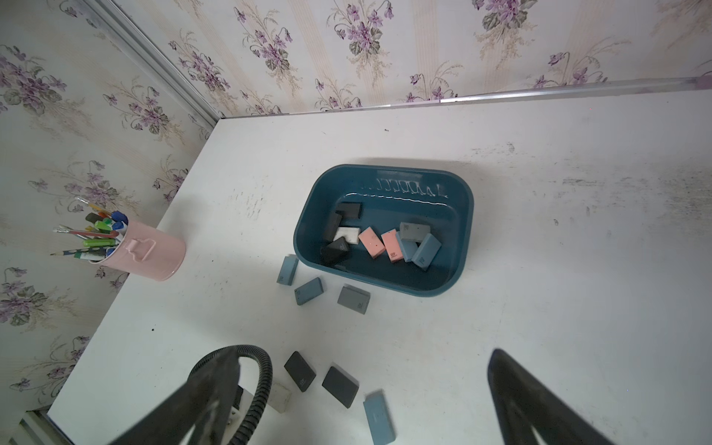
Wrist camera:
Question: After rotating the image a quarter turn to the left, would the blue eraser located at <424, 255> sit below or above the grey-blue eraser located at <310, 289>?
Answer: above

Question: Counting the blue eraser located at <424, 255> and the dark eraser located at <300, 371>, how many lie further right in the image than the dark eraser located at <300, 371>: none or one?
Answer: one

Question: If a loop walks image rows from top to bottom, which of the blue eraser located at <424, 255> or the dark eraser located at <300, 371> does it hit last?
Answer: the dark eraser

